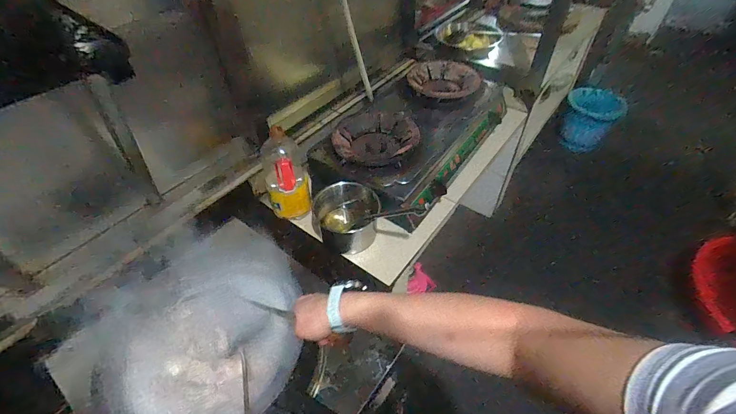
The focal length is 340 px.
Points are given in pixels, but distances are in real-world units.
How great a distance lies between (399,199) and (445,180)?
19.6 centimetres

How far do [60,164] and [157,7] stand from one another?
438 mm

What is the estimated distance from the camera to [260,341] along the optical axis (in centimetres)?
63.2

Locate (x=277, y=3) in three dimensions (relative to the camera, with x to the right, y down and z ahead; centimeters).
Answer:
(-24.8, -56.1, 93.5)

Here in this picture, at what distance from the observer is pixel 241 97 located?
3.348ft

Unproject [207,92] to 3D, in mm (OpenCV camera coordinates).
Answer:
(-458, -326, 969)

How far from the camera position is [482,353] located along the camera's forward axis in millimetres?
349

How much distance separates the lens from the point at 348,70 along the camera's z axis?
46.17 inches

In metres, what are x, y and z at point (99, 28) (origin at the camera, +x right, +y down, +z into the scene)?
(-0.606, -0.404, 0.769)

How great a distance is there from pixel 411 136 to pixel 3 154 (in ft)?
3.081

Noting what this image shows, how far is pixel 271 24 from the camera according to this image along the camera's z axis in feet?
3.160

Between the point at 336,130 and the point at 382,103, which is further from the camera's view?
the point at 382,103

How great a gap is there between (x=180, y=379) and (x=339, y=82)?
95.7 cm

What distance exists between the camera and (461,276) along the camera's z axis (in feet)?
4.578

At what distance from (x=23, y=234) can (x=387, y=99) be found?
40.32 inches

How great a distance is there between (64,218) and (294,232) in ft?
1.842

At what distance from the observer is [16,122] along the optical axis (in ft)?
2.337

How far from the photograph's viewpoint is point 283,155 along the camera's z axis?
0.834m

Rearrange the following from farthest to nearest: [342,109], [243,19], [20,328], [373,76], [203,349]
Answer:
[373,76], [342,109], [243,19], [20,328], [203,349]

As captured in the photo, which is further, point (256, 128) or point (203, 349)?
point (256, 128)

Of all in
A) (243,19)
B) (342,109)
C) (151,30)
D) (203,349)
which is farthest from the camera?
(342,109)

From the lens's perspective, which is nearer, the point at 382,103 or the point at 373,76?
the point at 382,103

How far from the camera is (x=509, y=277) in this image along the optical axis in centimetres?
126.0
